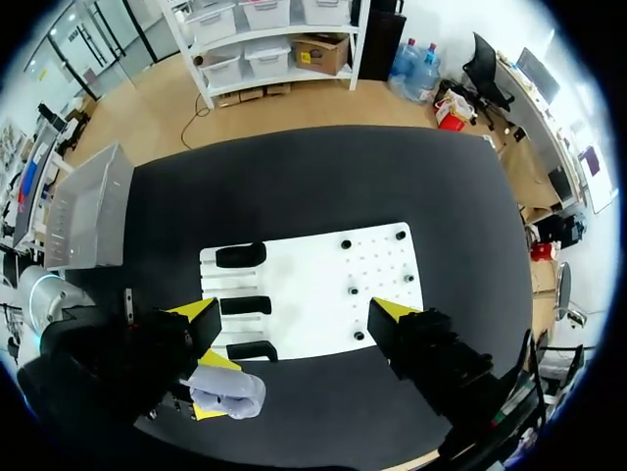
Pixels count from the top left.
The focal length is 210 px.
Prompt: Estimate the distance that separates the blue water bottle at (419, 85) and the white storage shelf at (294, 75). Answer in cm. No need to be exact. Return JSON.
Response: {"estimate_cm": 98}

